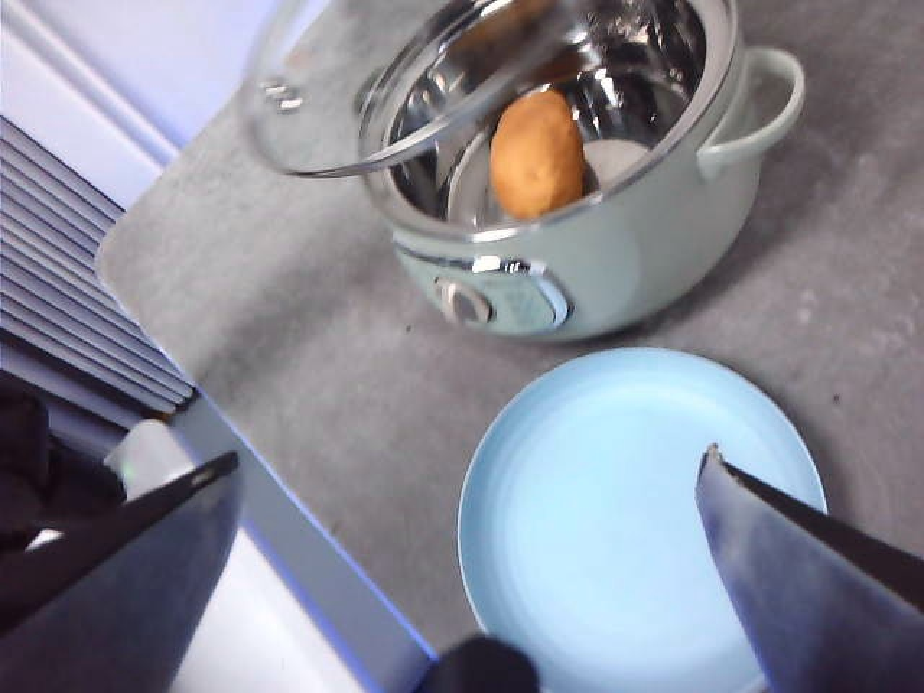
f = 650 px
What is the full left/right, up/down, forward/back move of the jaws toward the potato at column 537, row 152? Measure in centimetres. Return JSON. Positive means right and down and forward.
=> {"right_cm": 4, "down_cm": -4, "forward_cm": 30}
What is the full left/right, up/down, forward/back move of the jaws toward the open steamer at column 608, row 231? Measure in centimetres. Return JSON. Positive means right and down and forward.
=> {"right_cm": 7, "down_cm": 0, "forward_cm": 23}
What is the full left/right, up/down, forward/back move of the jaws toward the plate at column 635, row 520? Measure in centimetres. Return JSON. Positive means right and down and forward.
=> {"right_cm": 9, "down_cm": 16, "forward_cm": 20}
